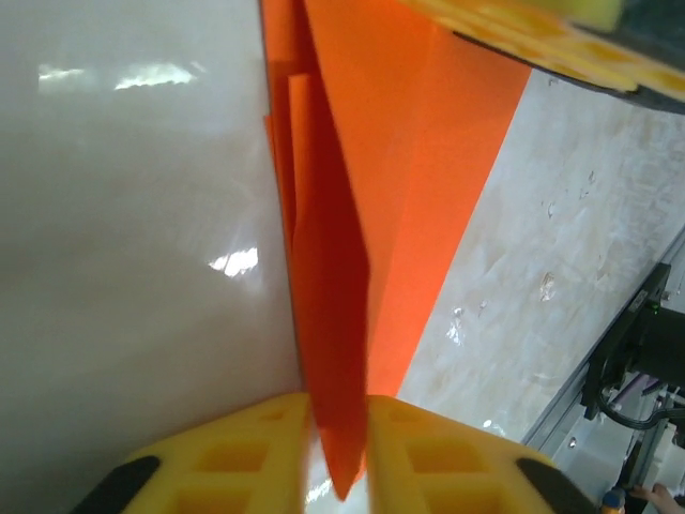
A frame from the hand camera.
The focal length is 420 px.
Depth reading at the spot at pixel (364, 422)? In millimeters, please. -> 94mm
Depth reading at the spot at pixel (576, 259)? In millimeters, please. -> 220mm
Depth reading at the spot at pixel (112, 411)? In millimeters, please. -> 67mm
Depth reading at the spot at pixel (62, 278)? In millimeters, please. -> 57mm
